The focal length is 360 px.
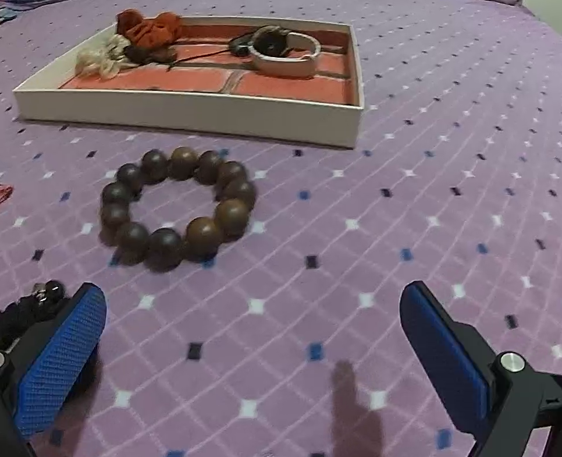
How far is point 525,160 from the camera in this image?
266 millimetres

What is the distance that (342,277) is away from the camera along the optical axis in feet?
0.59

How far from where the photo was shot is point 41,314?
0.14 m

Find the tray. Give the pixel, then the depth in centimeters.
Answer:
(191,119), 26.3 centimeters

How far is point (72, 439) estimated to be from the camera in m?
0.11

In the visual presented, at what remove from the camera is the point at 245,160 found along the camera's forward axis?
0.819 ft

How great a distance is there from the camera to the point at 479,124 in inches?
12.06

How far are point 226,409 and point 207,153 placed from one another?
0.16 meters

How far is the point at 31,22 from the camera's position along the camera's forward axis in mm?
618

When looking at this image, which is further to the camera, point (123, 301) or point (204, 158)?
point (204, 158)

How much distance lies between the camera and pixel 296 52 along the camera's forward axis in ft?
1.28

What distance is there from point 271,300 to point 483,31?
2.379 ft

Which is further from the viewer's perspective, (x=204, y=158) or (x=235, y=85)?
(x=235, y=85)

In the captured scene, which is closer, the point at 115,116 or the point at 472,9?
the point at 115,116

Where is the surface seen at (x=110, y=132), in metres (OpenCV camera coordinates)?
(-0.143, -0.079, 0.271)

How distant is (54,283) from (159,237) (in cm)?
6.1

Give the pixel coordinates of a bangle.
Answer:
[288,55]

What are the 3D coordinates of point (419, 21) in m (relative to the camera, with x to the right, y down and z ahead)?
(0.272, -0.378, 0.561)

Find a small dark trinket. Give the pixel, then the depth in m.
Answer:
(22,316), 0.137 m

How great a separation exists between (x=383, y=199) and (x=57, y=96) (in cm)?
28.6

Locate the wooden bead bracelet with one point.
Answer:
[177, 211]
